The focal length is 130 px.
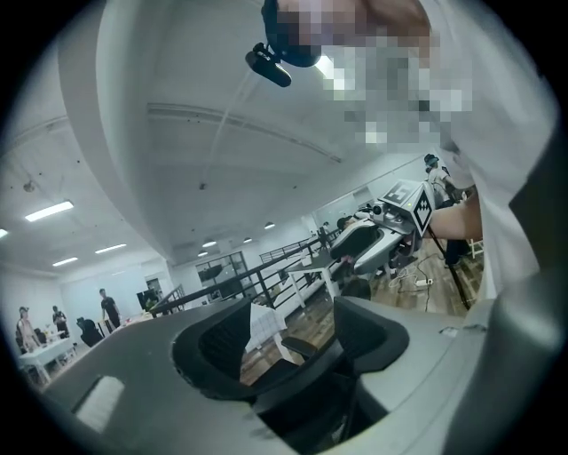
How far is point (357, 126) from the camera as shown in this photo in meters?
2.885

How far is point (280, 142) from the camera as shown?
289.1 centimetres

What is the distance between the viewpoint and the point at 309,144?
119.46 inches

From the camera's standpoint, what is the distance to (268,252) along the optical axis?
6.382 meters

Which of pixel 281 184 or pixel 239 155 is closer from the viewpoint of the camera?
pixel 239 155

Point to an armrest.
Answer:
[297,343]

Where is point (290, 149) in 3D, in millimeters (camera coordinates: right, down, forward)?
(130, -2152, 3279)

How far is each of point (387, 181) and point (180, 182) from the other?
6036mm

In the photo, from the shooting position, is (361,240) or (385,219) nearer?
(385,219)

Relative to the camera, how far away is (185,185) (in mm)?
2757

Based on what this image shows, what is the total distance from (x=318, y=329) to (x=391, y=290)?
45.43 inches

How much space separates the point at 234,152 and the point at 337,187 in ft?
12.809

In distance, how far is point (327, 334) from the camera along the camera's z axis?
1317 mm

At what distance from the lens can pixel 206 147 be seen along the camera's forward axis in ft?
7.059

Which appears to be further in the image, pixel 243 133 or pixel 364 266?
pixel 243 133

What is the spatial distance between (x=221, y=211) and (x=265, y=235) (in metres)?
2.654

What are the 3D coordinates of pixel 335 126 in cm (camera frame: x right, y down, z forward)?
(121.8, -256.4, 273.8)

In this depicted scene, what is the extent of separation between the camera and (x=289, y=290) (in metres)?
2.343
